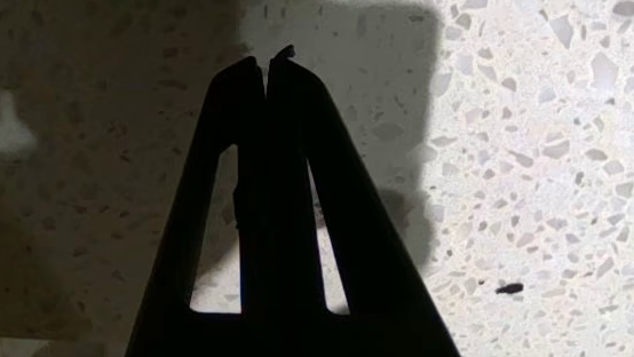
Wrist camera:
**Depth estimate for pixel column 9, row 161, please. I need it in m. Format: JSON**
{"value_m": 0.16}

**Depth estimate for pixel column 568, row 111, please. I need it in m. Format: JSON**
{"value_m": 0.17}

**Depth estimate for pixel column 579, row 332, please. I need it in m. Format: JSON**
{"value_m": 0.20}

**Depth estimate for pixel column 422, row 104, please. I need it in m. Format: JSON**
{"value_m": 0.17}

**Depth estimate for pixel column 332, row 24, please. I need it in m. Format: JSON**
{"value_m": 0.16}

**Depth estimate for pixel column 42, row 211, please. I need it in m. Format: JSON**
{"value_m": 0.17}

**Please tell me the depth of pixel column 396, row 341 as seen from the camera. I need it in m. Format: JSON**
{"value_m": 0.08}

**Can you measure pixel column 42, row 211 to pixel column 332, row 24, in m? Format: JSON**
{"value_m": 0.08}

